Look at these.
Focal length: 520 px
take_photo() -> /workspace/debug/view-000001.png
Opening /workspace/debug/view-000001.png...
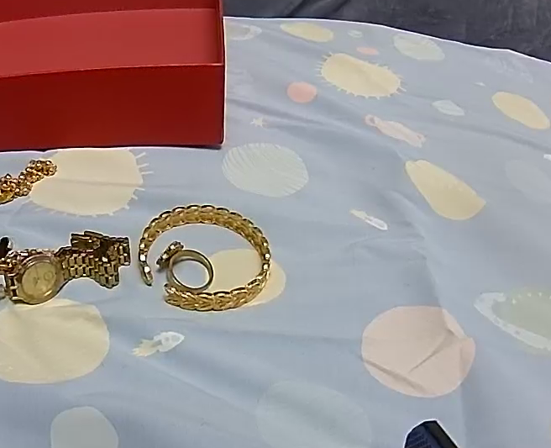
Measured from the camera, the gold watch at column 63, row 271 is 20.5 centimeters away.
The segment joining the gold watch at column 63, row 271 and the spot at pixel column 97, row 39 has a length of 26.2 centimeters.
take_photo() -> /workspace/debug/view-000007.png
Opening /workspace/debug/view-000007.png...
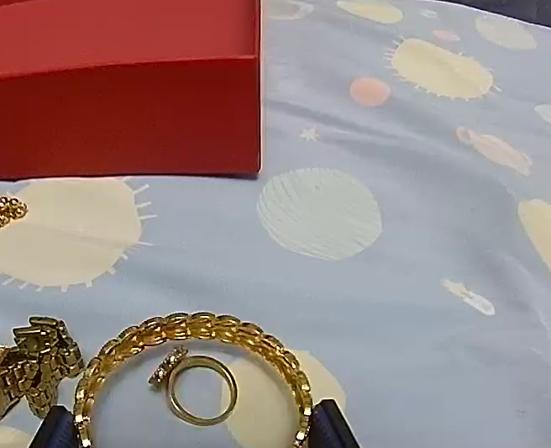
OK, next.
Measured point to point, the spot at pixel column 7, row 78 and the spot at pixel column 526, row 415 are 20.3 centimeters apart.
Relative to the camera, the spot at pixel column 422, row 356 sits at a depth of 15.0 centimeters.
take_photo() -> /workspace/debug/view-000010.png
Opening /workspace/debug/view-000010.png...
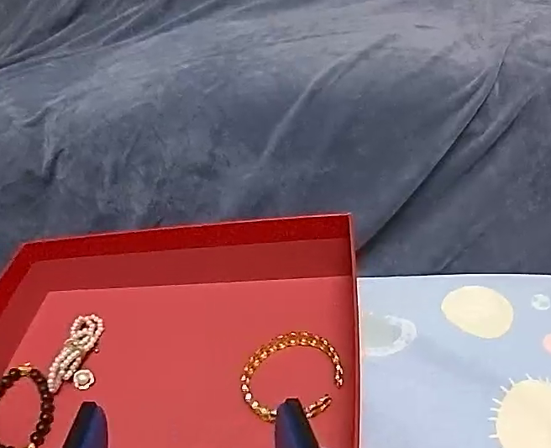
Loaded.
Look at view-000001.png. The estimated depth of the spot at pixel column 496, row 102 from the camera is 38.6 centimeters.
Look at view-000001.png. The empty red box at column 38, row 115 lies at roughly 25.6 centimeters from the camera.
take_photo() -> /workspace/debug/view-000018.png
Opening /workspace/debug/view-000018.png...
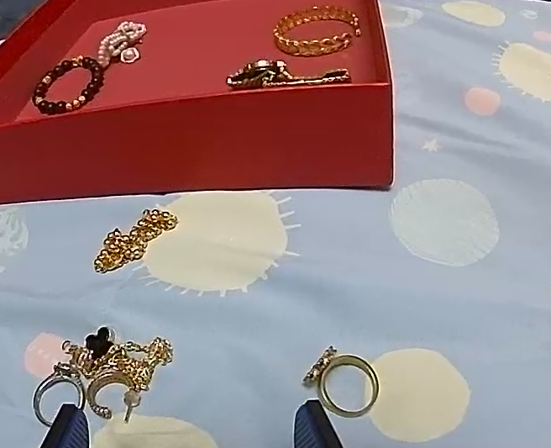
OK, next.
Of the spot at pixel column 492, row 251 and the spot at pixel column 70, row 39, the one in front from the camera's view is the spot at pixel column 492, row 251.
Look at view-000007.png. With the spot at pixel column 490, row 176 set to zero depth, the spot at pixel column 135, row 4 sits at 12.1 centimeters.
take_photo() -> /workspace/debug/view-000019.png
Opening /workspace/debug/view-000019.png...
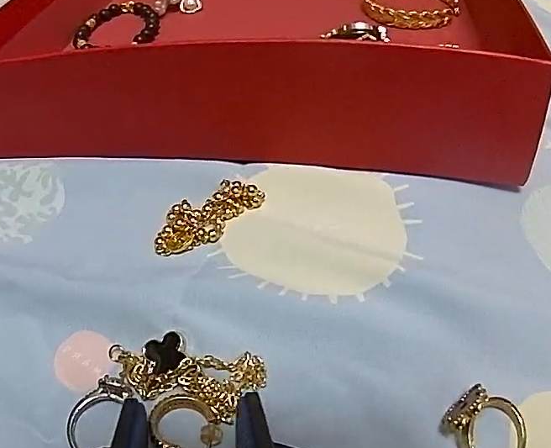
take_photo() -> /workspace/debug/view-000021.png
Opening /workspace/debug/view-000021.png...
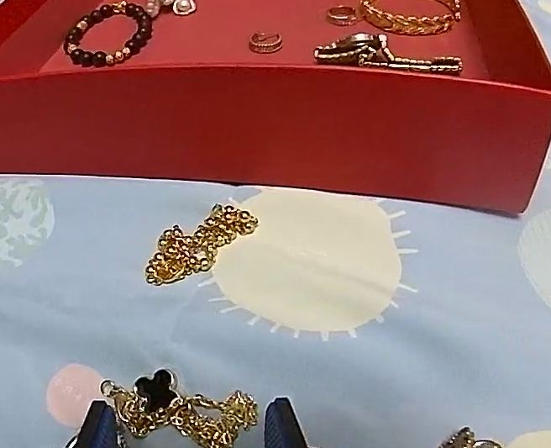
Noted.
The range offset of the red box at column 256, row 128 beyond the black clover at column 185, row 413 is 3.4 centimeters.
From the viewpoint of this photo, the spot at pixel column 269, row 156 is 17.2 centimeters away.
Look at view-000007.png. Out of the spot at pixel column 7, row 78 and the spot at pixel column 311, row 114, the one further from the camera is the spot at pixel column 311, row 114.
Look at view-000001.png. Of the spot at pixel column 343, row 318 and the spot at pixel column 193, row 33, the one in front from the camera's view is the spot at pixel column 343, row 318.
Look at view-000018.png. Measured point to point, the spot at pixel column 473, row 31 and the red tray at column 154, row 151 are 23.8 centimeters apart.
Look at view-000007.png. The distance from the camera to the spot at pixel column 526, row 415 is 13.4 centimeters.
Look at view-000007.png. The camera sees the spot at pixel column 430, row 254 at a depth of 17.9 centimeters.
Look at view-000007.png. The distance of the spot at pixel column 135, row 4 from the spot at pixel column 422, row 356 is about 30.0 centimeters.
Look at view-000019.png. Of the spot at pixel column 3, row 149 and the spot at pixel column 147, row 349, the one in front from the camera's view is the spot at pixel column 147, row 349.
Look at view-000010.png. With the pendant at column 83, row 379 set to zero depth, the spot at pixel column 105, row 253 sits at 5.6 centimeters.
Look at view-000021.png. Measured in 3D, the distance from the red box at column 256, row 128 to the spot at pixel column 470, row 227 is 7.8 centimeters.
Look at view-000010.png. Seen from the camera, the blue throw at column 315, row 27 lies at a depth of 80.9 centimeters.
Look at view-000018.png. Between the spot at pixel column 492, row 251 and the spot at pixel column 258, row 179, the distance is 10.2 centimeters.
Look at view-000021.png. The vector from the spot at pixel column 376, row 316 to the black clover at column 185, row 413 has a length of 6.1 centimeters.
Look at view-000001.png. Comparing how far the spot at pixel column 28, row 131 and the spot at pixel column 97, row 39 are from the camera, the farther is the spot at pixel column 97, row 39.
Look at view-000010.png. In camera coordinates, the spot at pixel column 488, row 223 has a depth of 71.0 centimeters.
